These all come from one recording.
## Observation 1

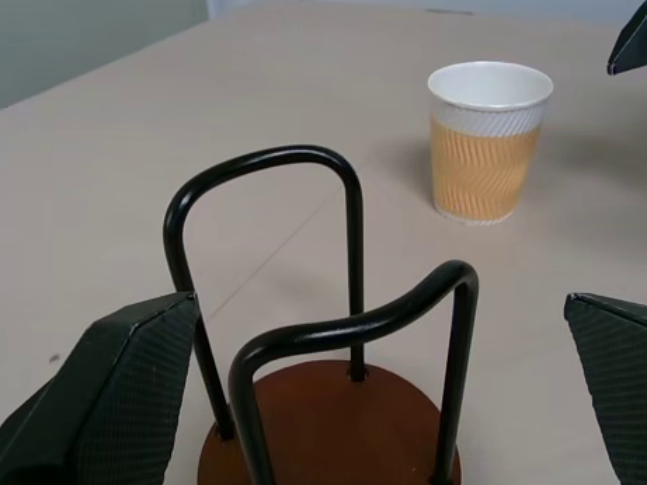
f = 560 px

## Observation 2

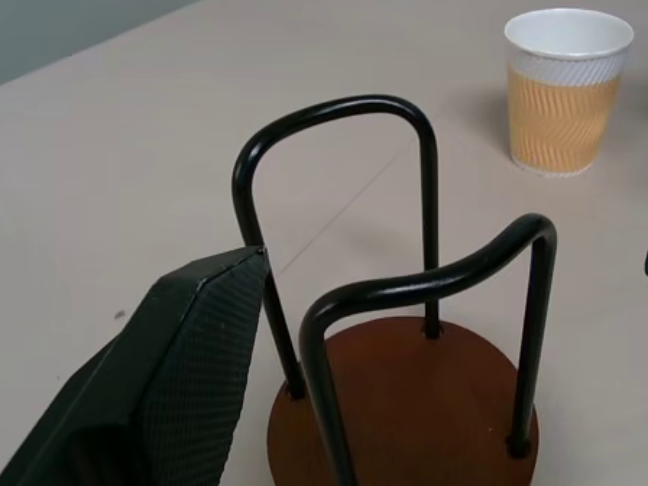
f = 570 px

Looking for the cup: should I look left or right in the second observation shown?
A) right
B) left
A
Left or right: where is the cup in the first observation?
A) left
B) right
B
